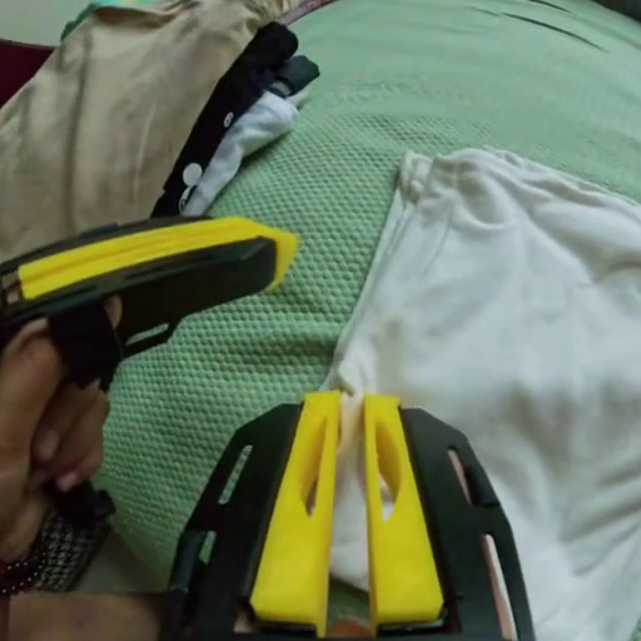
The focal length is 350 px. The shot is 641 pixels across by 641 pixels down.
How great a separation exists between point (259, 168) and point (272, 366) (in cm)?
21.2

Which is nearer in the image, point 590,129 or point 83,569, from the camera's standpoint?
point 590,129

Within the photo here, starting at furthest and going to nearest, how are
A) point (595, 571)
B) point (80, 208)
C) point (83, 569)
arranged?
1. point (83, 569)
2. point (80, 208)
3. point (595, 571)

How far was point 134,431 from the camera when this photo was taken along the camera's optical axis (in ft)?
0.905

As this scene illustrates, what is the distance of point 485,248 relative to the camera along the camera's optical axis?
0.763ft

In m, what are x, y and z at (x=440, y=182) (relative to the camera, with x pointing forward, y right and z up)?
(0.268, 0.092, 0.115)

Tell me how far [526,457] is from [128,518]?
1.075ft

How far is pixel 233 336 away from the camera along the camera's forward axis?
27.4 centimetres

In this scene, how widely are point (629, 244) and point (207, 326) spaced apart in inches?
13.15

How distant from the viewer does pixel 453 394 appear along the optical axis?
0.196m

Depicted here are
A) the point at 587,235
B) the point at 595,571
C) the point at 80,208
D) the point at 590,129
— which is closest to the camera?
the point at 595,571

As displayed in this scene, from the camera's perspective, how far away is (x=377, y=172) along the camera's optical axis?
0.305 metres

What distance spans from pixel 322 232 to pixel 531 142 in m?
0.228

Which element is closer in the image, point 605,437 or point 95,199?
point 605,437

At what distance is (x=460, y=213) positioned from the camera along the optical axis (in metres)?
0.253

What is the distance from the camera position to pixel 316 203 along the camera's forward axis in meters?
0.302

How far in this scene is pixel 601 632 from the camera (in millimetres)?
110

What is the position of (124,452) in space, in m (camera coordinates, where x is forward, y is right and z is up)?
(0.272, -0.178, -0.107)

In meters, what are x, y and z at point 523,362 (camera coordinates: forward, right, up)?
(0.196, 0.127, -0.021)

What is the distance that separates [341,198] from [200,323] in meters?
0.157

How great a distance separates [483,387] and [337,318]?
4.37 inches

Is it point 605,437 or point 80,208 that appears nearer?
point 605,437

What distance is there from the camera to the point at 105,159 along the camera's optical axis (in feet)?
0.854
